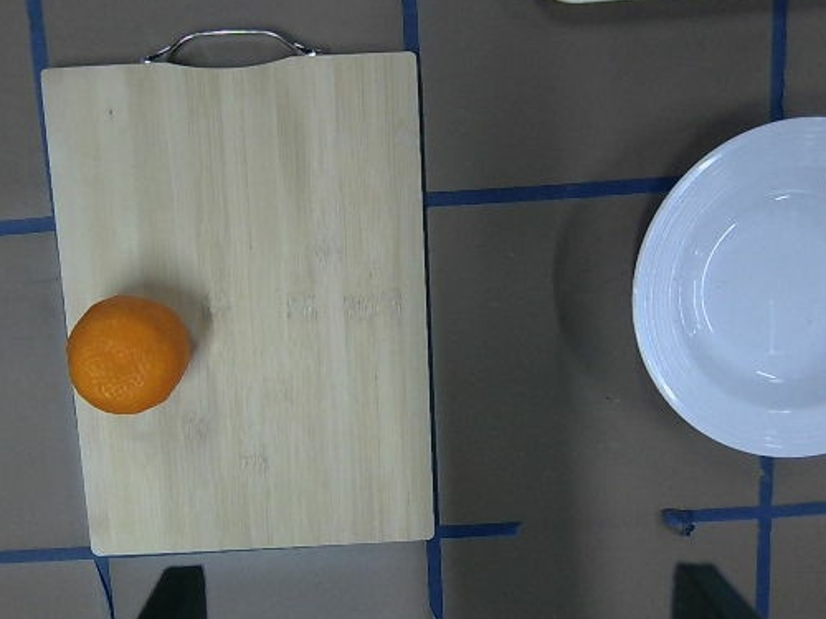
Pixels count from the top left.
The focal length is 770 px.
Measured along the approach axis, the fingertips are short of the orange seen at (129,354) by 28.9 cm.
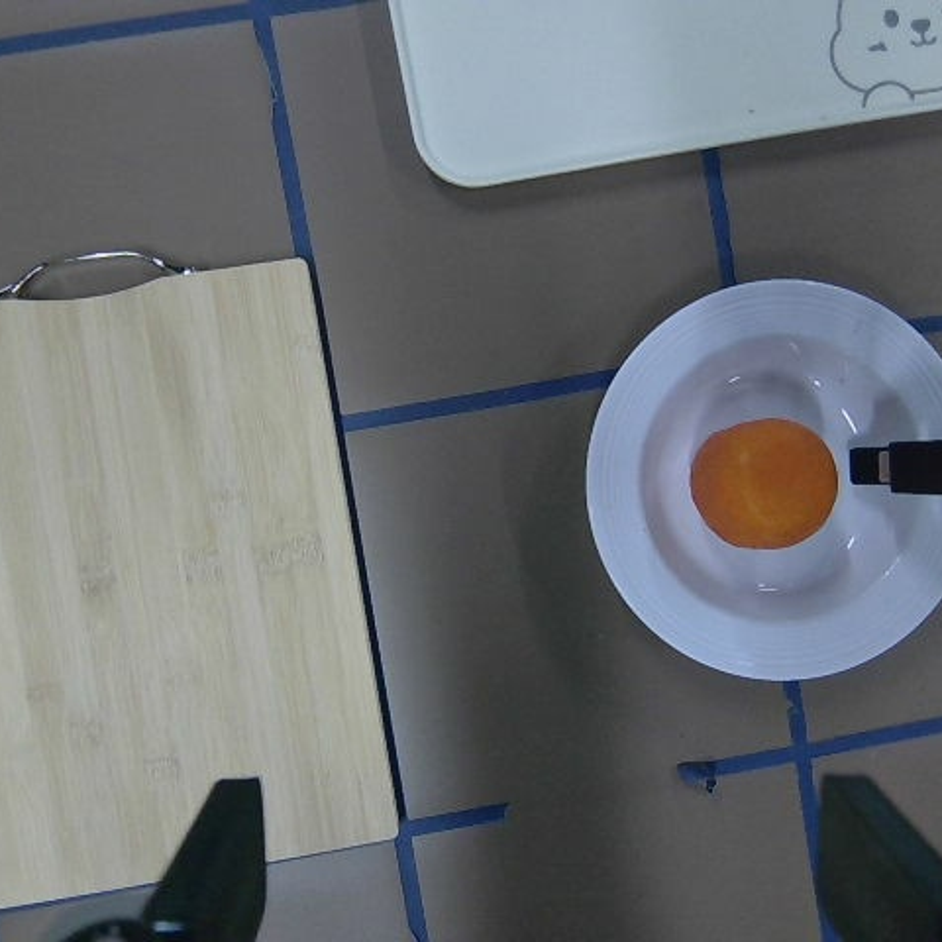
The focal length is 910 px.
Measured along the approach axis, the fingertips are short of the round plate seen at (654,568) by 34.7 cm.
